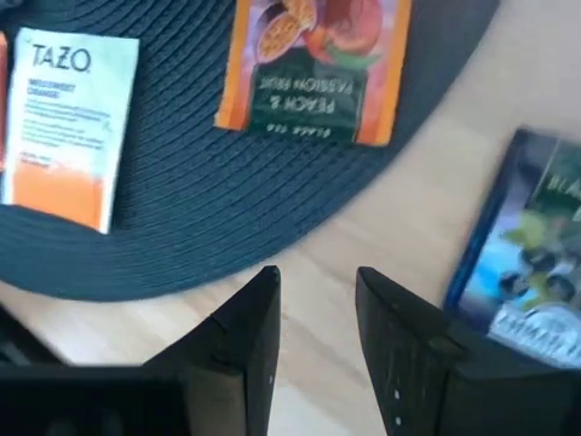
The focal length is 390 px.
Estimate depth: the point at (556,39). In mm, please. 121 mm
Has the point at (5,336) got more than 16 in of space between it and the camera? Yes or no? No
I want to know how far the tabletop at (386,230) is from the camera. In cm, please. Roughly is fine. 14 cm
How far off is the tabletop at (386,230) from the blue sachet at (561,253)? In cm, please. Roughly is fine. 5 cm
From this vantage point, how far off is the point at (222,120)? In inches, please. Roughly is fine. 6 in
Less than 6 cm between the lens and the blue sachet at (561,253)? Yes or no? No
